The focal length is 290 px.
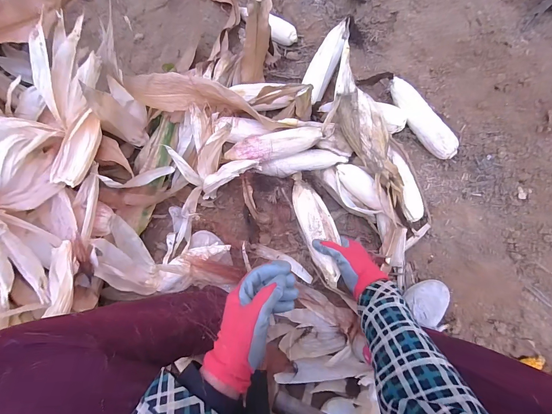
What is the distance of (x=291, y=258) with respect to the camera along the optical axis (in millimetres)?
639

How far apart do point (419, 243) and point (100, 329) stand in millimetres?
628

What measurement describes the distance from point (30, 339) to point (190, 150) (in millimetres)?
480

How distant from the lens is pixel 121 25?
2.853 feet

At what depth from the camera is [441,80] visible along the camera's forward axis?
62.4 centimetres

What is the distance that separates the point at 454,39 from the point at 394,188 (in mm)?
350

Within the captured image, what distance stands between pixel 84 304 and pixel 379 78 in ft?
2.502

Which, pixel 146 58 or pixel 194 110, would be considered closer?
pixel 194 110

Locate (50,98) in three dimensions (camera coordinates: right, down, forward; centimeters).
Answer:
(-41.1, -19.7, 52.4)

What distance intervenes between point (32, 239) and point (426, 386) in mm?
664

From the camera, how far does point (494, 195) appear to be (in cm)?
60.8

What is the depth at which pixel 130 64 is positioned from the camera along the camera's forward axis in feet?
2.752

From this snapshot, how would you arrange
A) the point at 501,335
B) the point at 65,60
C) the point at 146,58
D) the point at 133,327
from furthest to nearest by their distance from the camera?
the point at 146,58 > the point at 501,335 > the point at 65,60 > the point at 133,327

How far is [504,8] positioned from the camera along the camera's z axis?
662mm

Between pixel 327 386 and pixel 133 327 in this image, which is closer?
pixel 133 327

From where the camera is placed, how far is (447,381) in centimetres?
33.1

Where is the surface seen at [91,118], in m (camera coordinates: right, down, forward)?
(-0.361, -0.173, 0.562)

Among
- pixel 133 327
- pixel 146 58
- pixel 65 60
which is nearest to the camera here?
pixel 133 327

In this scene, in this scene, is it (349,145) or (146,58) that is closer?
(349,145)

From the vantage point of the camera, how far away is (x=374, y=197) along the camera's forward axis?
613mm

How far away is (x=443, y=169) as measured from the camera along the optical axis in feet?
2.086

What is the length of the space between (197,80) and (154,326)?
0.485m

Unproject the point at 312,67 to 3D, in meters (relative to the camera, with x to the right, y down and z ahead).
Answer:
(0.089, -0.338, 0.691)
